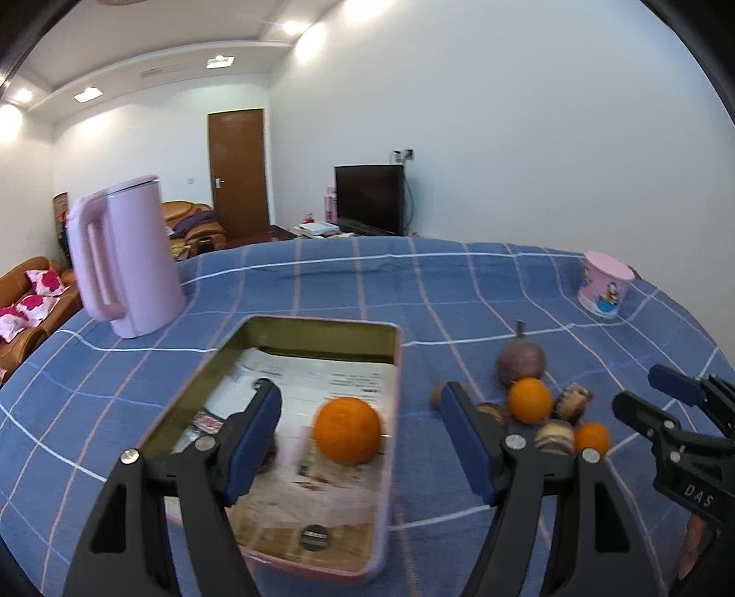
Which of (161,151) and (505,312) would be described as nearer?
(505,312)

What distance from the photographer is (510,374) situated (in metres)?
0.215

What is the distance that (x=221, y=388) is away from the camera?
0.219 m

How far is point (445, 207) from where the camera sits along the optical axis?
1444 millimetres

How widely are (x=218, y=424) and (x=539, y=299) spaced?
461 millimetres

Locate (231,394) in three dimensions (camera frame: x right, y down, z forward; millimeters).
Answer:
(-113, 70, 221)

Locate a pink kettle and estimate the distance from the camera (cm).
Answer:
(124,252), 25.9 cm

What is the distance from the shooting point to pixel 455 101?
110.8 cm

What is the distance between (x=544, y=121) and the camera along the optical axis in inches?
30.80

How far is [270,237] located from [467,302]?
4.090 meters

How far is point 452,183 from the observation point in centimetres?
135.0

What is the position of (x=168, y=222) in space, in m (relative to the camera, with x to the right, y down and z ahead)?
(-2.390, -1.138, 2.777)

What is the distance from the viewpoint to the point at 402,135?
59.76 inches

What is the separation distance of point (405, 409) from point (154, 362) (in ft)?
0.908

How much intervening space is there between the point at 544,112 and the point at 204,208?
374.9 centimetres

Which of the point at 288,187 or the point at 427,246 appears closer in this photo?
the point at 427,246

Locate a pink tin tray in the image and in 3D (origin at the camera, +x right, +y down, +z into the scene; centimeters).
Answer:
[388, 482], at (1.4, 8.1, 11.7)

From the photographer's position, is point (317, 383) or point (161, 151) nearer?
point (317, 383)

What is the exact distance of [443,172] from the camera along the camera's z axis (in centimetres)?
137.8
